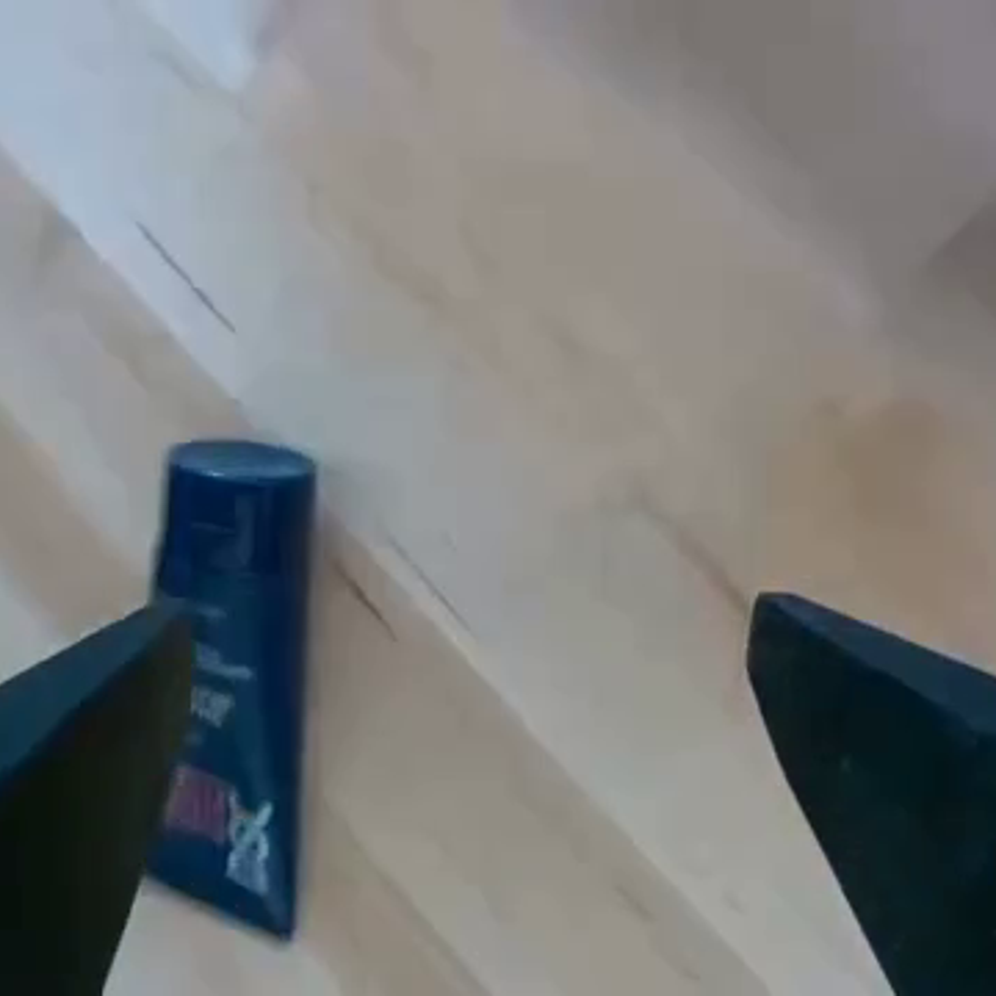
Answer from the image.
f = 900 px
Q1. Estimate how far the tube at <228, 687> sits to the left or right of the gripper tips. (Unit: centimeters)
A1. left by 4.5 cm

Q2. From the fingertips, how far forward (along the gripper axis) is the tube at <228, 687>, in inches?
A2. 2.1 in

